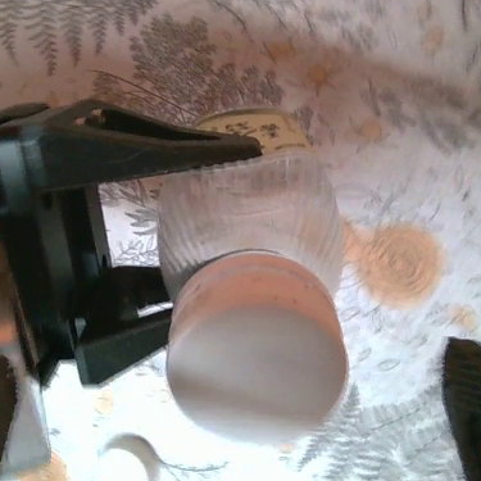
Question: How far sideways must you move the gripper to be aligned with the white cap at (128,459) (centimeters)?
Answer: Something like 5.8 cm left.

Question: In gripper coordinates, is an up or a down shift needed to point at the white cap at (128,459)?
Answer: Go down.

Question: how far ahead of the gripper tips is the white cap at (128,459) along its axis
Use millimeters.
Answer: Still 132 mm.

